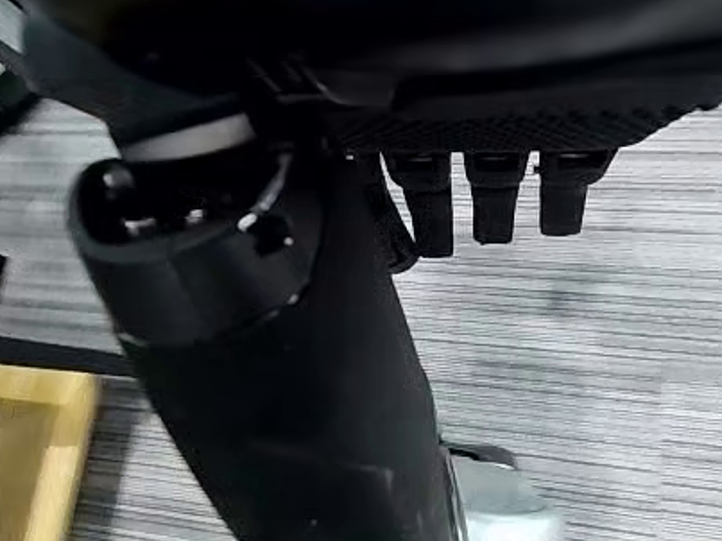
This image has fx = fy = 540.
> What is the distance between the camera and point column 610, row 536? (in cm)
54.2cm
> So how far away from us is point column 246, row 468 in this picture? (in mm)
76mm
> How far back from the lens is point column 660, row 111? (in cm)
6.2cm
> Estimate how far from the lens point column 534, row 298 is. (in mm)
630mm
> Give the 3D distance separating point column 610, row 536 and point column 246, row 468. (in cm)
60.3cm
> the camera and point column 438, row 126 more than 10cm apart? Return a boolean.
False
